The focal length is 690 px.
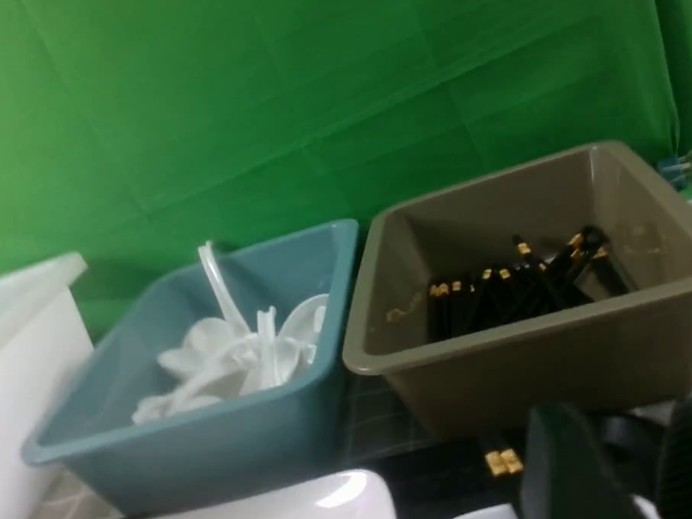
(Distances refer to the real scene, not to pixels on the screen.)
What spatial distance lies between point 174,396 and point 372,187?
0.271 meters

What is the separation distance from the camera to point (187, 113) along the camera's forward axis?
66.7 cm

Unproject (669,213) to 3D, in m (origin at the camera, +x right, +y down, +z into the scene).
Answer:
(0.213, -0.030, 0.450)

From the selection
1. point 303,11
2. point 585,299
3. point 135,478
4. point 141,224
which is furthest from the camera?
point 141,224

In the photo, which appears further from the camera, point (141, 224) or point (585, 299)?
point (141, 224)

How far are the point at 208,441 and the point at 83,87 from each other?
1.301 feet

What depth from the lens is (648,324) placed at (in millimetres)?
378

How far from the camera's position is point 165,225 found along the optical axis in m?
0.716

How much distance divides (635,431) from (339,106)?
0.395 m

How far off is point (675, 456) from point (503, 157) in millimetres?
569

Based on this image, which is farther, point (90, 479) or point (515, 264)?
point (515, 264)

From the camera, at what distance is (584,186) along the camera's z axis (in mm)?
627

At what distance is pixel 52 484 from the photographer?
1.985 feet

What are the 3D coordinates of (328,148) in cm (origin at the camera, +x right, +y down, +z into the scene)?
(-1.7, -10.7, 66.4)

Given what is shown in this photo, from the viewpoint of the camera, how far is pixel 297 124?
0.659m

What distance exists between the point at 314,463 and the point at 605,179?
356mm

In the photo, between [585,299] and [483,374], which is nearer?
[483,374]

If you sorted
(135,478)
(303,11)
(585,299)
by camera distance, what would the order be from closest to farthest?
(135,478) < (585,299) < (303,11)

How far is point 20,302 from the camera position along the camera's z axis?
2.016ft

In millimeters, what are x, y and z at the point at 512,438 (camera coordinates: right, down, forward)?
(103, 111, 421)

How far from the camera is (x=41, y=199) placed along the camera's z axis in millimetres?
723

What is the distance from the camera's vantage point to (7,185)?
0.722m

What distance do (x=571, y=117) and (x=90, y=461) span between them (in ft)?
1.598
